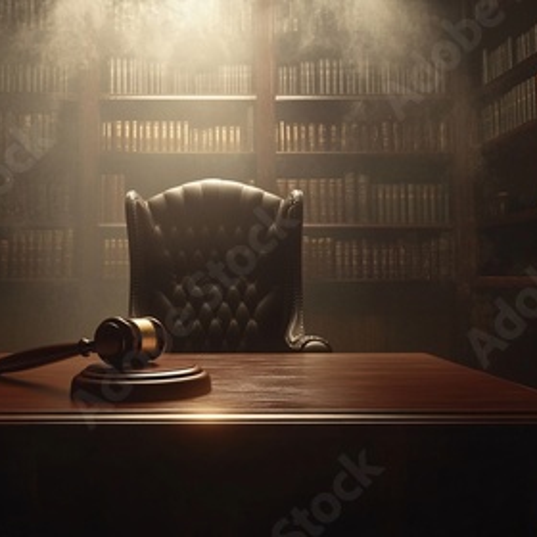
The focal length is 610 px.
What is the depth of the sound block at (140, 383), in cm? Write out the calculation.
Edge pixels: (70, 382), (211, 386)
True span ~ 20.3 cm
Apparent span = sqrt((211 - 70)**2 + (386 - 382)**2) = 141 px
Depth = focal length * true span / apparent span = 610 * 20.3 / 141 = 87.8 cm
